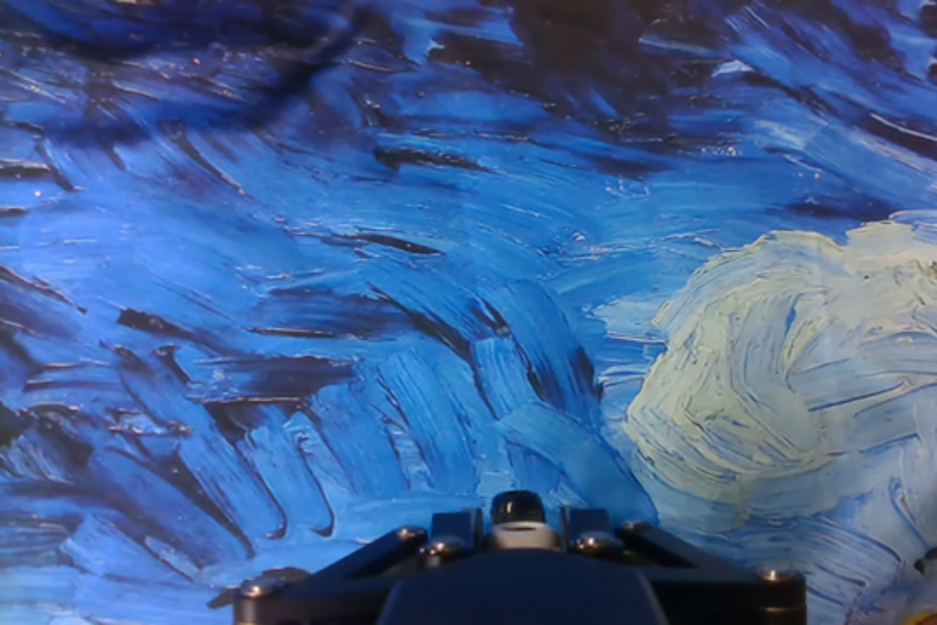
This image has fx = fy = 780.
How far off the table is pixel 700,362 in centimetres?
0.0 centimetres.
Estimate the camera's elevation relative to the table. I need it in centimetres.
41.6 centimetres.
